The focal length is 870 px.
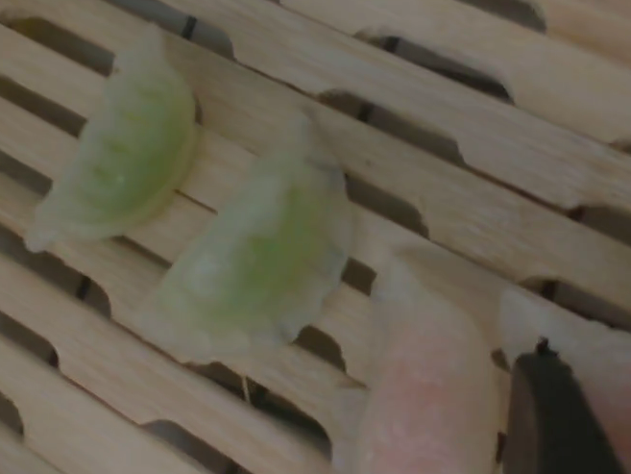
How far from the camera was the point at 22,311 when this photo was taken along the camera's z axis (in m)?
0.16

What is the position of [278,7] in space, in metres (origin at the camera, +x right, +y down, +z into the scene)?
(-0.007, -0.042, 0.159)

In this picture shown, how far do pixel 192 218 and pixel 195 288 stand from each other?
19 mm

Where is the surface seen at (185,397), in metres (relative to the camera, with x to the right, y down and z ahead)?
(-0.023, 0.028, 0.153)

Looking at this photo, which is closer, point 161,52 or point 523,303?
point 523,303

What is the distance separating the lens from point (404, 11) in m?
0.15

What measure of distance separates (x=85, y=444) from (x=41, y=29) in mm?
82

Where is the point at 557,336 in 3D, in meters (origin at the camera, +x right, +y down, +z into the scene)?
(0.037, 0.015, 0.135)

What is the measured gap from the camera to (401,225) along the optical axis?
0.485 feet

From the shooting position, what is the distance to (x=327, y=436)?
14.7 centimetres

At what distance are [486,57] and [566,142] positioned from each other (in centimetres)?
2.0

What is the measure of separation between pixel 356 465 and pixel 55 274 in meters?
0.07

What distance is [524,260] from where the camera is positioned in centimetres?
13.9

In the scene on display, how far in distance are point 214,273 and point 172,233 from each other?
0.80 inches

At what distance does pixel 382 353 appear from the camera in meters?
0.14

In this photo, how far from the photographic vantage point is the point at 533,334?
0.14 m

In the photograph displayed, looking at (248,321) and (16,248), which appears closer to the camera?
(248,321)

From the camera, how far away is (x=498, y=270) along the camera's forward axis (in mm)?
140

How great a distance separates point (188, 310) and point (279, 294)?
0.01 m

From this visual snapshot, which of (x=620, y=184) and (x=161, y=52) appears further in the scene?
(x=161, y=52)

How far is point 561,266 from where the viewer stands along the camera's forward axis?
0.14m
